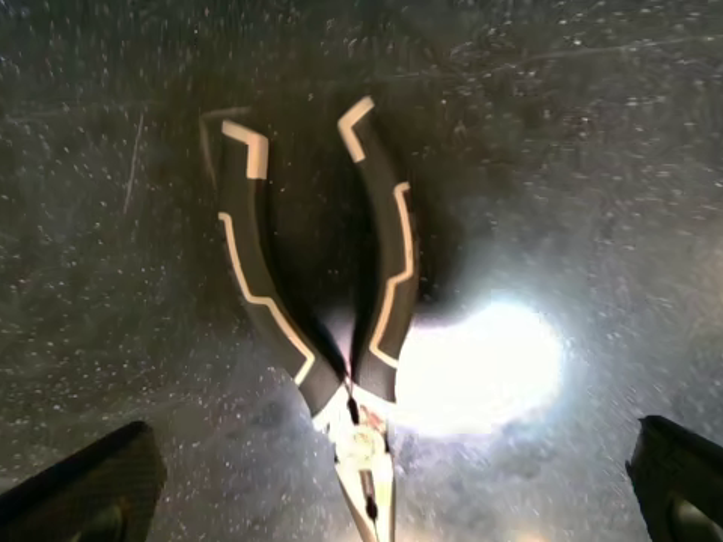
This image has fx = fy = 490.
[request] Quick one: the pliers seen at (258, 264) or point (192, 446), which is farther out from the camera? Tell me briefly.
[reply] Probably point (192, 446).
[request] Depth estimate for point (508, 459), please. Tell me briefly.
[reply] 7 inches from the camera.
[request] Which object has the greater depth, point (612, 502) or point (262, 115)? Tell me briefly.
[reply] Farther: point (612, 502)
